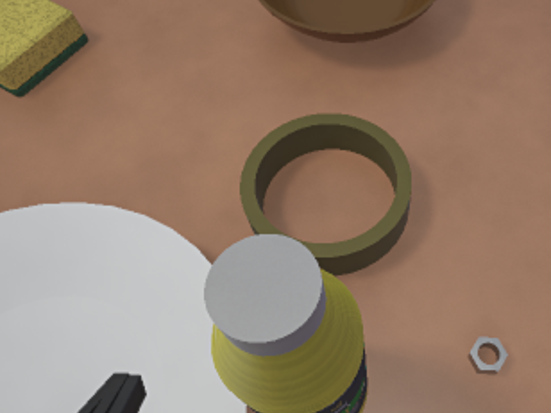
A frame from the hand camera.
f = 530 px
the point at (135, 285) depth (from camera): 28.8 centimetres
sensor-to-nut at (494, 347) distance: 24.1 centimetres
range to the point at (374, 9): 37.3 centimetres
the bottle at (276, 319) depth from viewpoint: 13.3 centimetres
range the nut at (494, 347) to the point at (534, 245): 6.6 centimetres
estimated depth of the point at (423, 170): 30.5 centimetres
